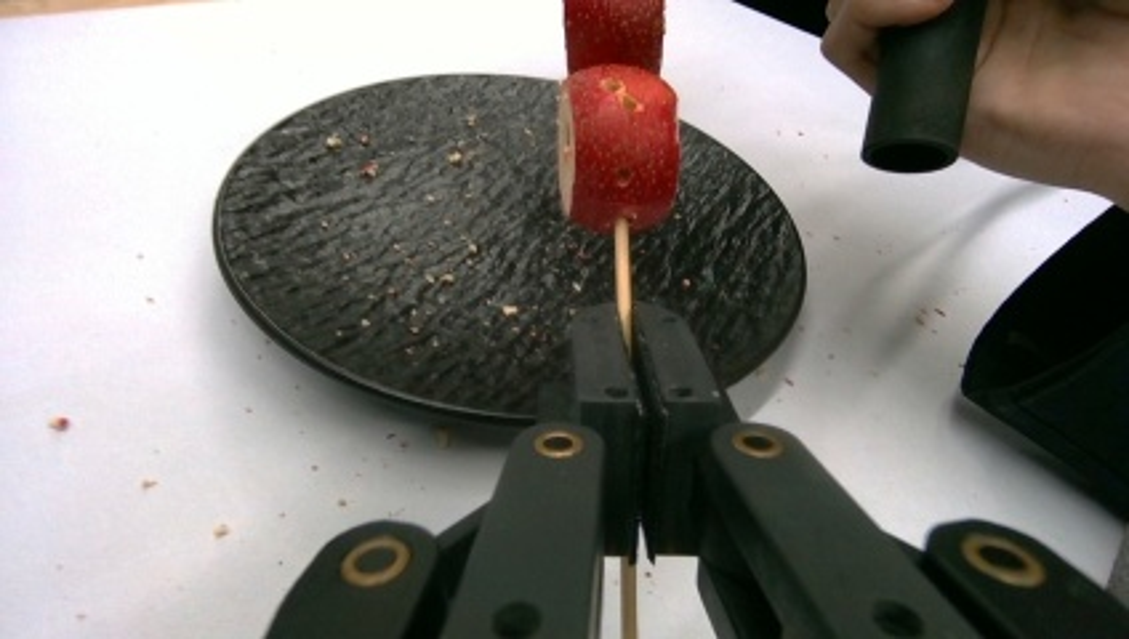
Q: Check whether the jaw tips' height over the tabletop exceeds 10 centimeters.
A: nope
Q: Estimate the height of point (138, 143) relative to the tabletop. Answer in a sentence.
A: Its height is 0.0 centimeters.
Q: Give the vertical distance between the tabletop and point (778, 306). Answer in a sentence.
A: Its height is 2.1 centimeters.
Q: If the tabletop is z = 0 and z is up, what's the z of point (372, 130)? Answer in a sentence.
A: Its height is 1.6 centimeters.
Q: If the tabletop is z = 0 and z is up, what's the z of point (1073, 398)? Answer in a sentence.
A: Its height is 3.2 centimeters.
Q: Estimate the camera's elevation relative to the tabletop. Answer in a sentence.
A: It's 14.2 centimeters up.
